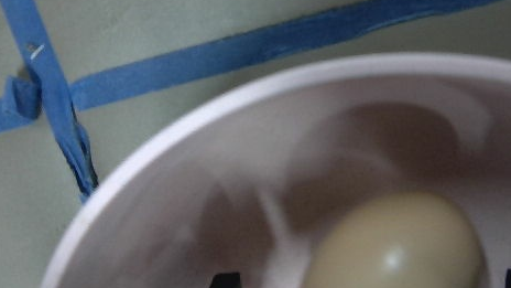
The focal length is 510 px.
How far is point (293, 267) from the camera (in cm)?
15.8
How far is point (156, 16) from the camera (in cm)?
14.9
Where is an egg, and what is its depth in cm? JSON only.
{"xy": [392, 277], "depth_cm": 14.8}
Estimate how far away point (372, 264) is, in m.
0.148
